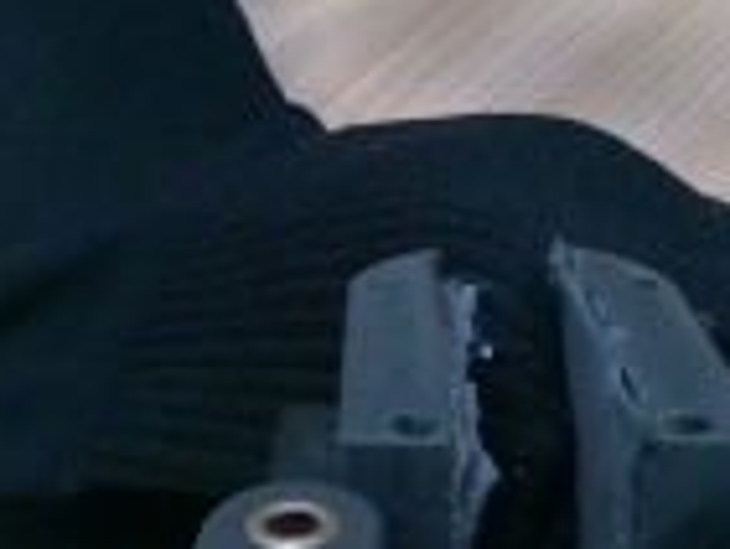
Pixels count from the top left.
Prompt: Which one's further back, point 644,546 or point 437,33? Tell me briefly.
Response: point 437,33

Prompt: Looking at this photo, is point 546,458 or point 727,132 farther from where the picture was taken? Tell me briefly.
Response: Point 727,132 is further.

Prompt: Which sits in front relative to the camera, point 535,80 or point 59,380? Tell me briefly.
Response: That would be point 59,380.

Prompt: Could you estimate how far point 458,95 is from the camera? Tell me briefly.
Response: Roughly 28.4 centimetres.

